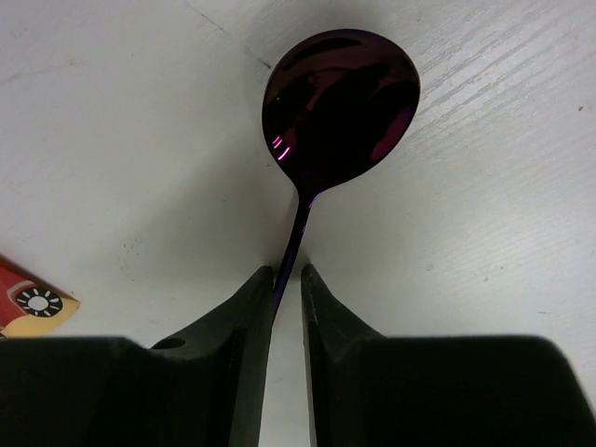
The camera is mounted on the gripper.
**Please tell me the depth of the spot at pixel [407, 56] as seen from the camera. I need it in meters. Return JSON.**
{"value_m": 0.098}

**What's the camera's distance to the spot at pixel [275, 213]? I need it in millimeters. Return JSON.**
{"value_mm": 136}

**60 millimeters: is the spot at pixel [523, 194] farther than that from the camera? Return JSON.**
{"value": true}

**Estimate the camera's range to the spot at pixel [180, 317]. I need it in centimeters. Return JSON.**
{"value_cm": 17.2}

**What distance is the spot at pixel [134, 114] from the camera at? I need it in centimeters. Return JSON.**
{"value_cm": 11.3}

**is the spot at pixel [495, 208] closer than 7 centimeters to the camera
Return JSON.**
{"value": false}

